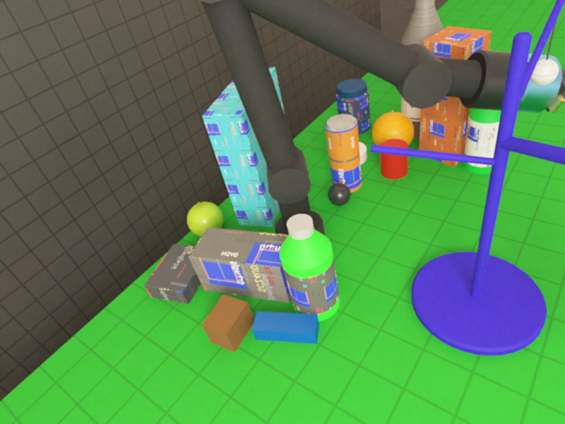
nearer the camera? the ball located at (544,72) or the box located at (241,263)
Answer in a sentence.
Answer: Of the ball located at (544,72) and the box located at (241,263), nearest the camera position is the ball.
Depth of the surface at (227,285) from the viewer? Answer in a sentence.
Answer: Relative to the camera, the surface at (227,285) sits at a depth of 23.3 inches.
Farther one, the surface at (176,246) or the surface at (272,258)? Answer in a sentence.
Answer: Of the two, the surface at (176,246) and the surface at (272,258), the farther is the surface at (176,246).
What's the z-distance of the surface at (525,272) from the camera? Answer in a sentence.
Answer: Judging by eye, the surface at (525,272) is 20.7 inches from the camera.
